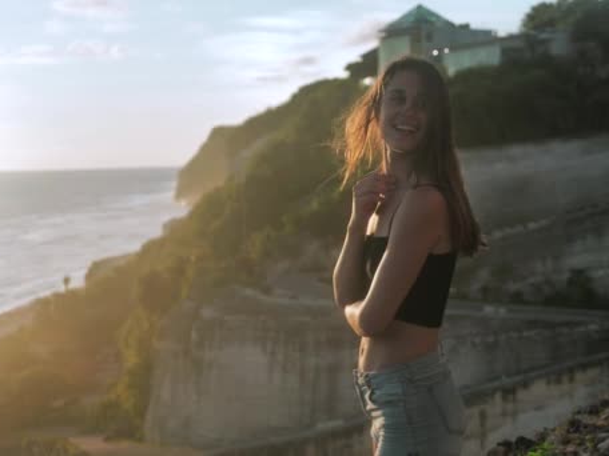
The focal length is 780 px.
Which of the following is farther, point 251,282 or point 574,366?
point 251,282

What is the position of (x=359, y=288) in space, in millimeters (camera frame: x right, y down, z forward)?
(244, 267, 3414)

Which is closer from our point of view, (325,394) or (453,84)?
(325,394)

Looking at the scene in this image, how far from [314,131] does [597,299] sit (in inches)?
626

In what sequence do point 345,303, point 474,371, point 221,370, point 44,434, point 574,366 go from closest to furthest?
1. point 345,303
2. point 574,366
3. point 474,371
4. point 221,370
5. point 44,434

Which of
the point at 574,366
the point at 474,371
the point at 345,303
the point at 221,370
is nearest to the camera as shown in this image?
the point at 345,303

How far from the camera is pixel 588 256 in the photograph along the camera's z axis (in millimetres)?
22008

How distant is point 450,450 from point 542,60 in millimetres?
30692

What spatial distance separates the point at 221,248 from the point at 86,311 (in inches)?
475

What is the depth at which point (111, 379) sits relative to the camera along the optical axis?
104 feet

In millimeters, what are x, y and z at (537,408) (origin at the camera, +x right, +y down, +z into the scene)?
(4390, 3411, 14470)

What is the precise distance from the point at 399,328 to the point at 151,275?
26.0m

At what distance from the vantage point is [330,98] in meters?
37.2

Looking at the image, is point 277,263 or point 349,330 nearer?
point 349,330

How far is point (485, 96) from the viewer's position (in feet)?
95.6

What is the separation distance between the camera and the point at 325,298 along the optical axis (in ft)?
72.7

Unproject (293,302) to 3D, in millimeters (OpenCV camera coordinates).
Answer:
(-306, 2017, 21211)

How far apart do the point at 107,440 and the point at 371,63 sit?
86.6 feet

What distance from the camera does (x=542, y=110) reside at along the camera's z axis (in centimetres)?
2833

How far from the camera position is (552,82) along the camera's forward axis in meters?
29.7

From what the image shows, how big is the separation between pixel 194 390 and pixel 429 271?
20271mm

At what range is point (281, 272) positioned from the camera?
25.2m

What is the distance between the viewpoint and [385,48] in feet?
123
